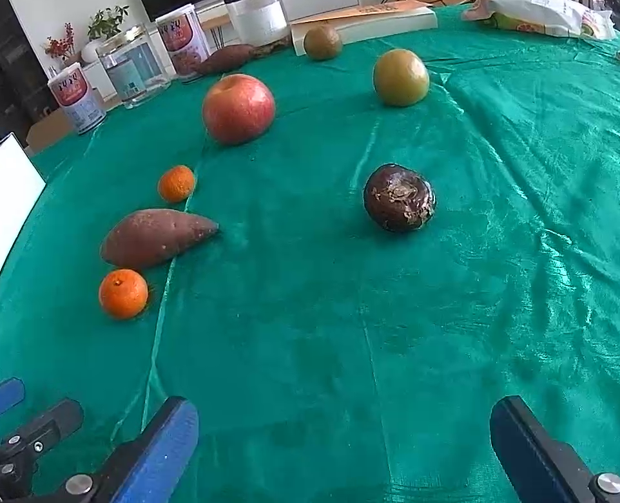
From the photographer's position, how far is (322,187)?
0.912 feet

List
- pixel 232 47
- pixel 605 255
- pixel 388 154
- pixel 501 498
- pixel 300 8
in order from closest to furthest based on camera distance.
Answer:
pixel 501 498, pixel 605 255, pixel 388 154, pixel 232 47, pixel 300 8

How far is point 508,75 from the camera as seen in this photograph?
34.1 centimetres

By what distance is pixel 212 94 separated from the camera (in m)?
0.336

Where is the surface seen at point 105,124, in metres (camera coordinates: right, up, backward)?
(-0.342, 0.217, -0.577)

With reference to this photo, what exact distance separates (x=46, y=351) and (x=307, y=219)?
0.219 m

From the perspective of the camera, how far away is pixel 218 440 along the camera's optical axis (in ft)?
0.552

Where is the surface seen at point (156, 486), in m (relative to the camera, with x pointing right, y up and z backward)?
(-0.040, -0.057, -0.081)

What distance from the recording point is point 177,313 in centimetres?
23.1

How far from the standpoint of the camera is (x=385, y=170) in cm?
22.9

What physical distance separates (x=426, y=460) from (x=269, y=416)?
7.4 centimetres

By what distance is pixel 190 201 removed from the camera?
1.036 ft

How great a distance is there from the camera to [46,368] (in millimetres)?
234

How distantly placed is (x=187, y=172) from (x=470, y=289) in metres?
0.237

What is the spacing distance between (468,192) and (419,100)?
0.138m

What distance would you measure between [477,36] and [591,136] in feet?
0.892

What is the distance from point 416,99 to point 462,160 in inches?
3.88

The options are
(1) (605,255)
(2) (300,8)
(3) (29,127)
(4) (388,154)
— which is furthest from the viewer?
(3) (29,127)

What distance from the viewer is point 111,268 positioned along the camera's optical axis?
0.940 ft

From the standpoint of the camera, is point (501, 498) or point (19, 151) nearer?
point (501, 498)

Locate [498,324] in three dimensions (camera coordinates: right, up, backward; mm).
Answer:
(89, -34, -170)

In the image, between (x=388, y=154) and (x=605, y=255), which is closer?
(x=605, y=255)

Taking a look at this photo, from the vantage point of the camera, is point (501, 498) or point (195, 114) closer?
point (501, 498)
